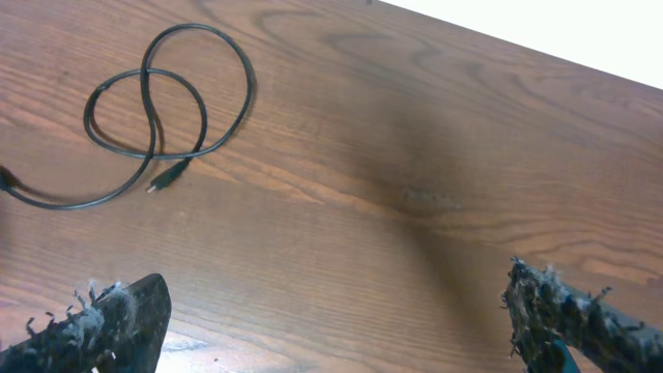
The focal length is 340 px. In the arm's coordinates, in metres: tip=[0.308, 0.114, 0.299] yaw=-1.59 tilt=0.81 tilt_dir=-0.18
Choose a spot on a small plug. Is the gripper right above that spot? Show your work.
Small plug: pixel (171, 174)
Where the gripper would land: (283, 313)
Gap right in the image ≈ -0.143 m
Gap up in the image ≈ 0.153 m
Image right, in the arm's axes = (cos(yaw), sin(yaw)) = (cos(-1.59), sin(-1.59)) = (-0.019, -1.000)
Image up, in the arm's axes = (-sin(yaw), cos(yaw)) = (1.000, -0.019)
Move = gap right * image right + gap up * image up = -0.143 * (-0.019, -1.000) + 0.153 * (1.000, -0.019) = (0.156, 0.140) m
New position = tip + move = (0.308, 0.114) + (0.156, 0.140) = (0.464, 0.254) m
Length of the move = sqrt(0.156^2 + 0.140^2) = 0.210 m
Lined up (within 0.02 m)? 0.210 >= 0.02, so no
